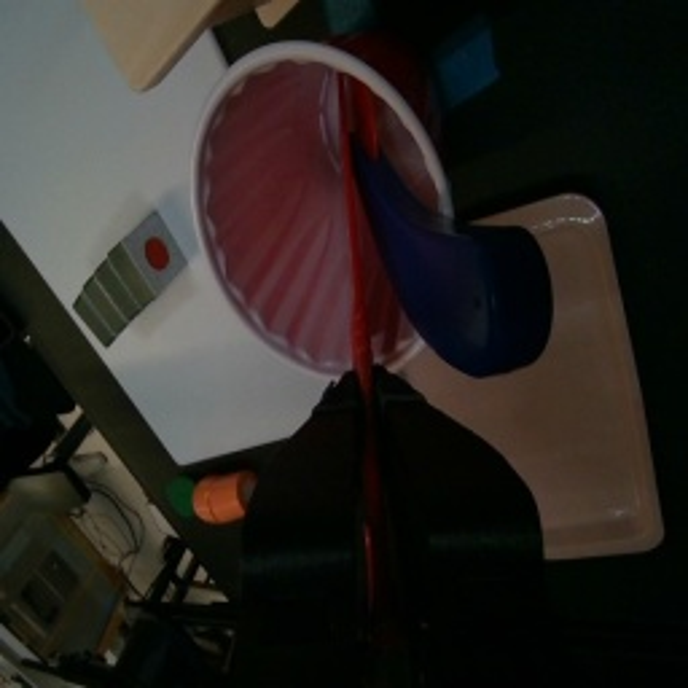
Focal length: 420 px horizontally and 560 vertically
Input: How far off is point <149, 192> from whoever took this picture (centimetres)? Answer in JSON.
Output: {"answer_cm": 28.9}
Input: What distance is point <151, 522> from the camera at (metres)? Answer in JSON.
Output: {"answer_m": 1.546}
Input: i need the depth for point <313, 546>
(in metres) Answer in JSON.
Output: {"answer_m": 0.063}
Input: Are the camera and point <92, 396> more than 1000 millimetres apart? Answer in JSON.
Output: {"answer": false}
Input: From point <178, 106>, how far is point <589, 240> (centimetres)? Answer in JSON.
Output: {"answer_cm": 23.7}
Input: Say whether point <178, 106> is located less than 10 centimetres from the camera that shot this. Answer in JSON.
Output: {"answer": false}
